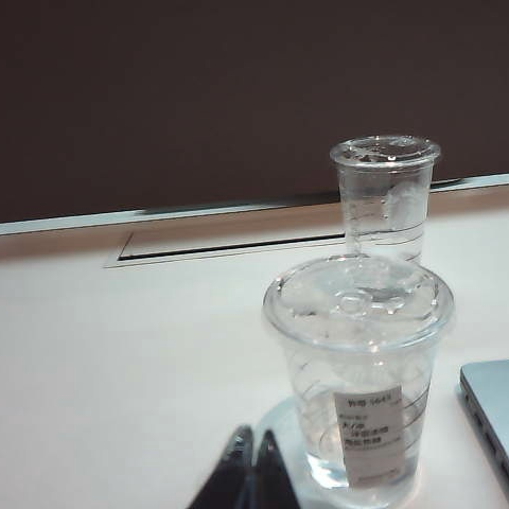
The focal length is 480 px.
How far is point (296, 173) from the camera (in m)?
0.699
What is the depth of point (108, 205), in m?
0.696
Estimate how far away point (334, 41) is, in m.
0.614
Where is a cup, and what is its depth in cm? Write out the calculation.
Location: (383, 170)
Endpoints: (340, 188), (428, 200)
Span in pixels = sqrt((428 - 340)^2 + (200 - 188)^2) = 89 px
Physical span: about 7.7 cm
Distance = focal length * physical span / span in pixels = 480 * 7.7 / 89 = 41.5 cm
